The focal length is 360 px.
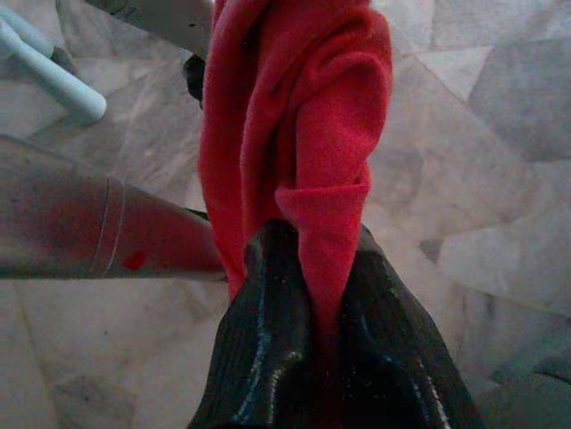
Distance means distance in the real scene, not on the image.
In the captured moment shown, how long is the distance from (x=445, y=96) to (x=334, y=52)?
75.8 centimetres

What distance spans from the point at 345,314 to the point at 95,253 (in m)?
0.229

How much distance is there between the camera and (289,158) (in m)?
0.072

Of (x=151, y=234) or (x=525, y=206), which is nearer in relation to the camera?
(x=151, y=234)

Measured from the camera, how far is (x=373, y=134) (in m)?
0.068

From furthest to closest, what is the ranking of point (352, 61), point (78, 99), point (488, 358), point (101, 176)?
1. point (78, 99)
2. point (488, 358)
3. point (101, 176)
4. point (352, 61)

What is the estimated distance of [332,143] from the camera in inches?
2.54

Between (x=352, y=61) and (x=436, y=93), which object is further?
(x=436, y=93)

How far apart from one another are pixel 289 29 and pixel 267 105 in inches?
0.55

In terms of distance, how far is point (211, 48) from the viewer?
82 millimetres

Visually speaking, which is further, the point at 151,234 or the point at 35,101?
the point at 35,101

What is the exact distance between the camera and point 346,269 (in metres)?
0.063

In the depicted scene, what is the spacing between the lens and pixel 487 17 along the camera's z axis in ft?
2.476

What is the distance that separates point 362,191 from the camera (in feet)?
0.216

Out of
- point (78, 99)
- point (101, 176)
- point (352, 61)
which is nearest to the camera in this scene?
point (352, 61)

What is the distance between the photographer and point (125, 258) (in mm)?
264

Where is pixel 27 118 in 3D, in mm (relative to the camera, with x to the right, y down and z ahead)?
(-601, -216, 837)

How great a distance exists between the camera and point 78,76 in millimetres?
836

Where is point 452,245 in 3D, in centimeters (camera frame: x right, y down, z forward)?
(31.0, 6.4, 65.8)

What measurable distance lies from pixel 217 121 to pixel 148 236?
8.21 inches

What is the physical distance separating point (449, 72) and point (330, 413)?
814 millimetres

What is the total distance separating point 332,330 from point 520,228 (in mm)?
729

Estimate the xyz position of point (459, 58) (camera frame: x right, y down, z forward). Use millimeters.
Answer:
(363, -315, 739)
